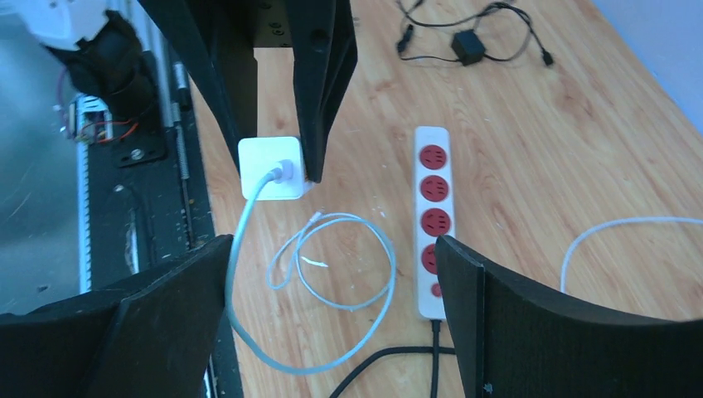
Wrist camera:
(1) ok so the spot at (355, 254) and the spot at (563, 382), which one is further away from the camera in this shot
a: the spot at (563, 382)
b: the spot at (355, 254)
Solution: b
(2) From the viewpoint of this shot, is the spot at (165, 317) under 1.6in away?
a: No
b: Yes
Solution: a
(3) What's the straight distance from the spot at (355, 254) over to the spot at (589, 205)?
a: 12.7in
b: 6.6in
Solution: a
